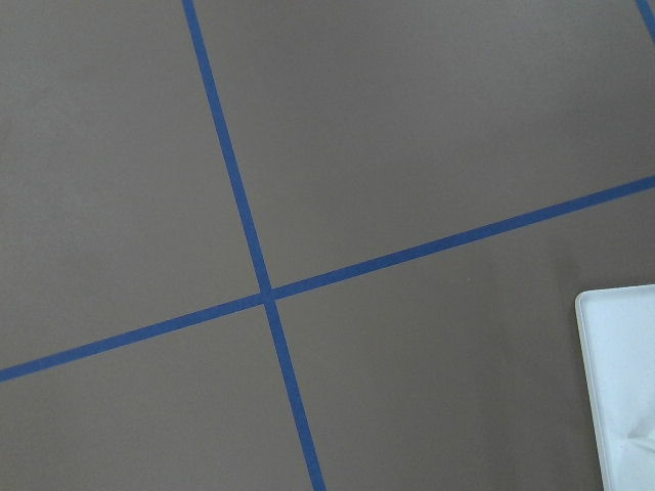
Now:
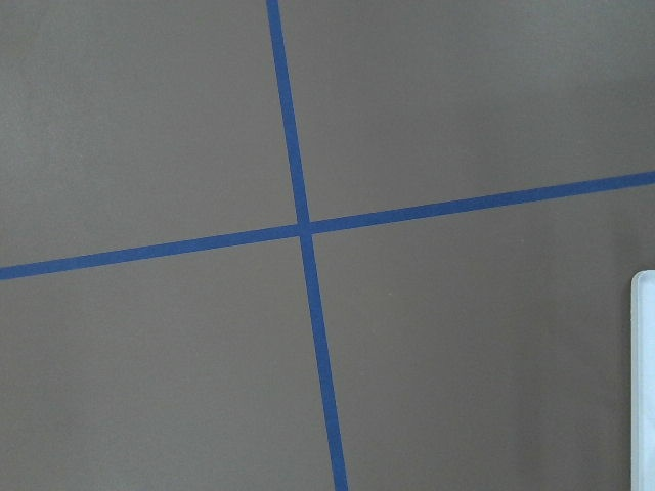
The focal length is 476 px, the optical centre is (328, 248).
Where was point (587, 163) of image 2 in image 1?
[517, 199]
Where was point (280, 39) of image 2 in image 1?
[223, 126]
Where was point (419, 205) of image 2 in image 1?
[369, 259]
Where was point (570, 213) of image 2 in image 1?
[508, 247]
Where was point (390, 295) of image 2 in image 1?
[354, 347]
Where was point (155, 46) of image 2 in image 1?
[110, 148]
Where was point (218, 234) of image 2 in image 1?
[188, 313]
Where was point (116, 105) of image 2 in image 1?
[81, 207]
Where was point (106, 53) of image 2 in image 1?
[67, 161]
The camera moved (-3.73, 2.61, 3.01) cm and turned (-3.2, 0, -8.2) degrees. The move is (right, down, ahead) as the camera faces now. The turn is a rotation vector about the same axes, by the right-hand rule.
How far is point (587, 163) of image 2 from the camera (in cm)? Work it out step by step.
Same point in image 1: (517, 199)
Lens distortion: small
Without the rotation = (517, 199) rotated by (3.2, 0, 8.2) degrees = (525, 200)
Disparity in x = 525 - 587 = -62 px
Pixels from centre = 525 - 328 = 197 px
Depth = (focal length * move right - pixels from centre * move ahead) / disparity = (476 * (-3.73) - 197 * 3.01) / (-62) = (-1775.48 - 592.97) / (-62) = -2368.45 / (-62) = 38.2 cm
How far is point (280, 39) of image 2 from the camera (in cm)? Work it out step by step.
Same point in image 1: (223, 126)
Lens distortion: small
Without the rotation = (223, 126) rotated by (3.2, 0, 8.2) degrees = (242, 83)
Disparity in y = 83 - 39 = 44 px
Pixels from centre = 83 - 248 = -165 px
Depth = (focal length * move down - pixels from centre * move ahead) / disparity = (476 * 2.61 - (-165) * 3.01) / 44 = (1242.36 - (-496.65)) / 44 = 1739.01 / 44 = 39.5 cm
